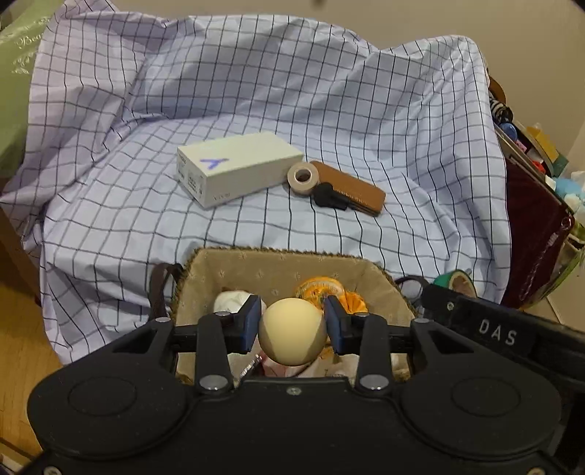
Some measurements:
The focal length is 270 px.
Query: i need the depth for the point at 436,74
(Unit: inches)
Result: 19.7 inches.
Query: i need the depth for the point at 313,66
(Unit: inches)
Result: 20.0 inches.
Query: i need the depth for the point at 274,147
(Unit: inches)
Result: 15.8 inches.
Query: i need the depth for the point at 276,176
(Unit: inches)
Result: 15.8 inches.
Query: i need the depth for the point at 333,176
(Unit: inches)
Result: 17.6 inches.
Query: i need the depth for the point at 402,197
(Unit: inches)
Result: 18.8 inches.
